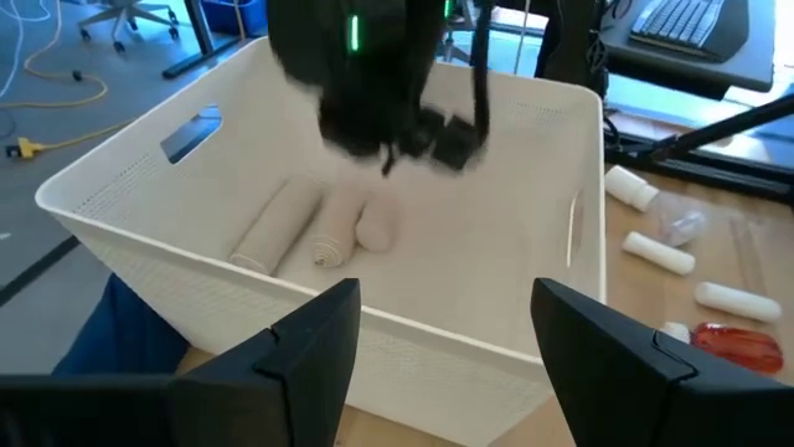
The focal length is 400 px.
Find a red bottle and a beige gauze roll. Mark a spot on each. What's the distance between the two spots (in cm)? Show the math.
Red bottle: at (742, 347), depth ~ 41.6 cm
Beige gauze roll: at (274, 231), depth ~ 50.0 cm
Difference across the image ~ 52.8 cm
Depth difference = 50.0 - 41.6 = 8.4 cm
Total distance = sqrt(difference across the image**2 + depth difference**2) = sqrt(52.8**2 + 8.4**2) = 53.5 cm
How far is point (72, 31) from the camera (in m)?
3.14
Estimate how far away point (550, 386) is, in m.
0.22
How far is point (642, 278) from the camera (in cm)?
50.7
